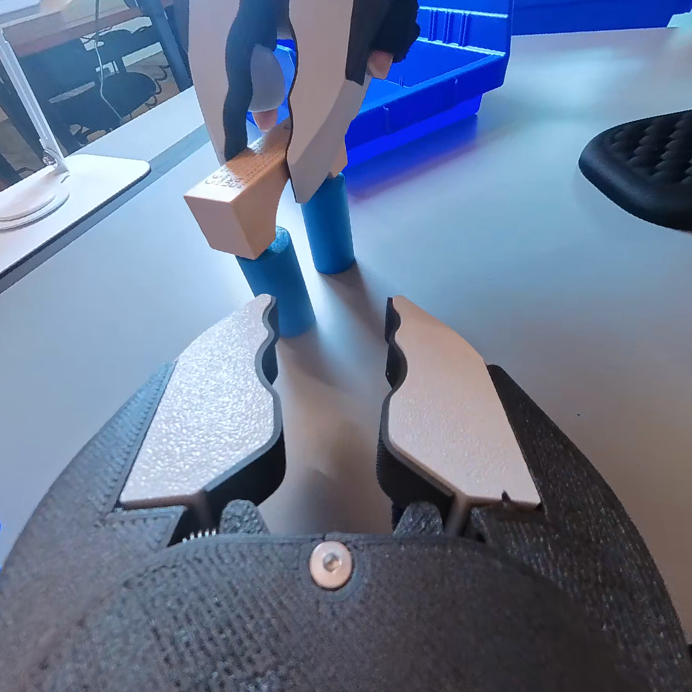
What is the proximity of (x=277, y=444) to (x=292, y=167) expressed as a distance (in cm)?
12.6

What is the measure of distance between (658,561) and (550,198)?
23.1cm

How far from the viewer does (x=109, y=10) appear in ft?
4.260

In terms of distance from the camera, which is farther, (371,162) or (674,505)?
(371,162)

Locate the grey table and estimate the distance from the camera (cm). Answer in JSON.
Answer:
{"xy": [505, 313], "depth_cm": 20.5}

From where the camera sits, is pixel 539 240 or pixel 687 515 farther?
pixel 539 240

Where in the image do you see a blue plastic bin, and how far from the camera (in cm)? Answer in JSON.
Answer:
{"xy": [436, 85], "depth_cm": 29.5}

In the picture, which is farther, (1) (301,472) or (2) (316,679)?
(1) (301,472)

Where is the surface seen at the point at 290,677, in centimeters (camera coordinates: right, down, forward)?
(-0.7, 3.7, 4.2)

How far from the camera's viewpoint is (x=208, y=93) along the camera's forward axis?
0.148 m

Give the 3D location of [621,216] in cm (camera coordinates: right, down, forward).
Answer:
(18.7, -9.0, 24.1)

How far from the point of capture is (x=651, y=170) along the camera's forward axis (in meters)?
0.236

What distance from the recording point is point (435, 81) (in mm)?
297

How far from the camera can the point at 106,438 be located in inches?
2.82

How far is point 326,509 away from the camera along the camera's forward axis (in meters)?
0.155

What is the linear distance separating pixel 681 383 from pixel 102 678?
0.223 meters

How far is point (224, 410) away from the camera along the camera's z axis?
0.079 metres

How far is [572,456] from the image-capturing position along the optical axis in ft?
0.240

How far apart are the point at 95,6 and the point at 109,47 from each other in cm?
23.0
